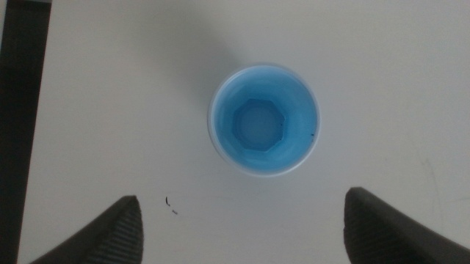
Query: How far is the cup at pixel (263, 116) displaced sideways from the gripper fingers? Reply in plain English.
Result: 20 mm right, more or less.
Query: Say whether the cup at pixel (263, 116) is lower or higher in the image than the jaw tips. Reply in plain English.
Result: The cup at pixel (263, 116) is higher in the image.
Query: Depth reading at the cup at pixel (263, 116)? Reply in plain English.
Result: Maybe 283 mm.
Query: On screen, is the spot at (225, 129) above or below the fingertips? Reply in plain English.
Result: In the image, the spot at (225, 129) is above the fingertips.
